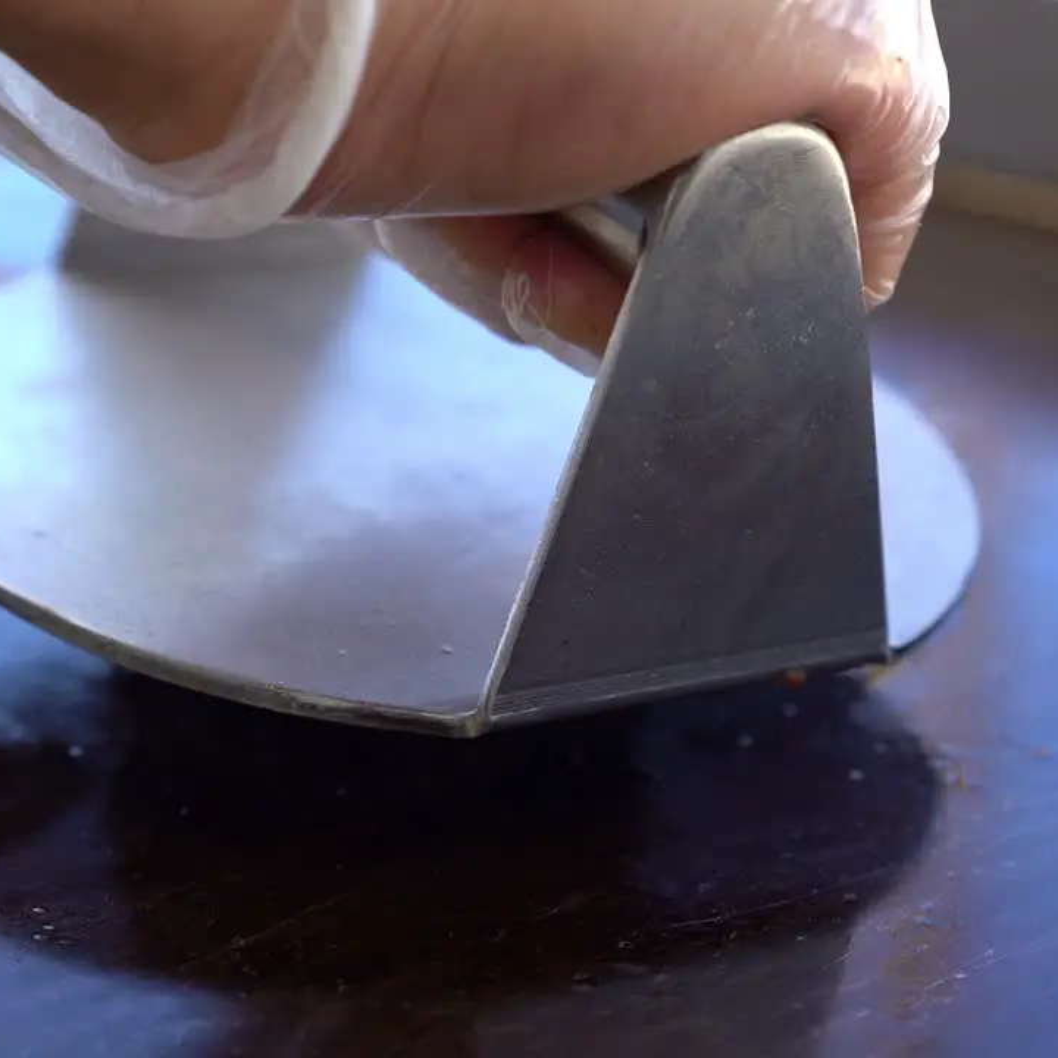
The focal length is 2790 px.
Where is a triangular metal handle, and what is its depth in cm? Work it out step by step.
Pixel: (717, 457)
Opposite edges: (644, 695), (813, 131)
Apparent span = sqrt((813 - 644)^2 + (695 - 131)^2) = 589 px
Real span ≈ 7.0 cm
Distance = focal length * real span / apparent span = 2790 * 7.0 / 589 = 33.2 cm
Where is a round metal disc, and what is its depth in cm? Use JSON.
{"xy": [281, 479], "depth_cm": 39.2}
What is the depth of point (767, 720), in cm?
37.1
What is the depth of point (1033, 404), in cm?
47.1
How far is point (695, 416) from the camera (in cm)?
32.9
